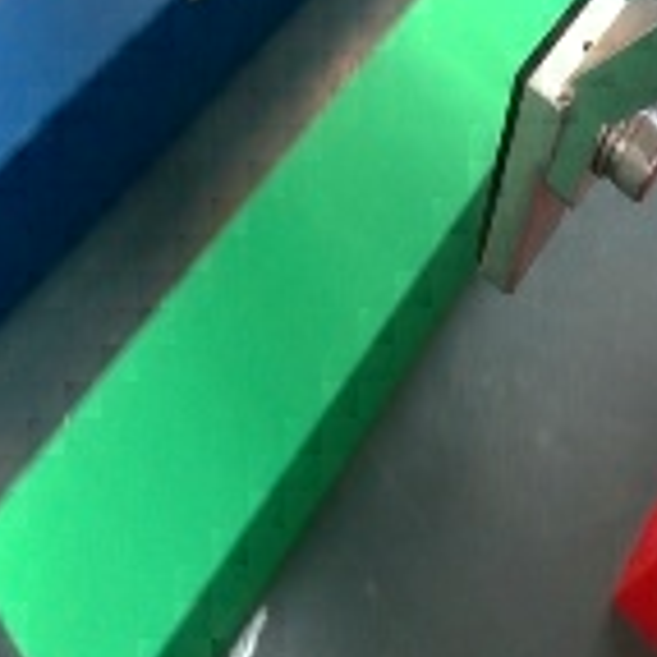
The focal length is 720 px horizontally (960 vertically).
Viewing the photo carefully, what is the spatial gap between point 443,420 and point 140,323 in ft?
0.26

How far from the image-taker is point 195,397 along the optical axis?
0.462 ft

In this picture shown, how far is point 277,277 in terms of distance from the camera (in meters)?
0.15

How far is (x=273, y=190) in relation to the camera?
0.519 ft

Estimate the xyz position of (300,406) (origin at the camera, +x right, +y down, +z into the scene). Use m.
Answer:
(-0.005, 0.011, 0.140)

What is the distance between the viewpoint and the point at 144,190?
0.20 m

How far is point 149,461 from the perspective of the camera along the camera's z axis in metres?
0.14

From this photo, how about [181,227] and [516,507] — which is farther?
[181,227]

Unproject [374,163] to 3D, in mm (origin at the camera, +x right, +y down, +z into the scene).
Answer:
(10, -28, 161)

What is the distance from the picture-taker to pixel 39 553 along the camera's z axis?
130 millimetres

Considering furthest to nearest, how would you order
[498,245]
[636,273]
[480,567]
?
[636,273] → [480,567] → [498,245]

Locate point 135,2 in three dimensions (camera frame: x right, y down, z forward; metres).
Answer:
(-0.050, -0.063, 0.178)

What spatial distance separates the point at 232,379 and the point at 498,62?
88mm

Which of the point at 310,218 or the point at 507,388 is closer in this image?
the point at 310,218

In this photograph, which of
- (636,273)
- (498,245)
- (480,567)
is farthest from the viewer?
(636,273)

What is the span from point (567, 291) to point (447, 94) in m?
0.05

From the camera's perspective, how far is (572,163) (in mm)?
120

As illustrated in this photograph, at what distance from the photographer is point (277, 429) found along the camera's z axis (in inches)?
5.46

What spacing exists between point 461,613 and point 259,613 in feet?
0.15

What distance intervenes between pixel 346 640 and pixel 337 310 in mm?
55

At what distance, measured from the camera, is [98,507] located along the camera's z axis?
13.3 cm

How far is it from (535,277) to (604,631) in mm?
67

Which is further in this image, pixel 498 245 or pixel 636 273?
pixel 636 273
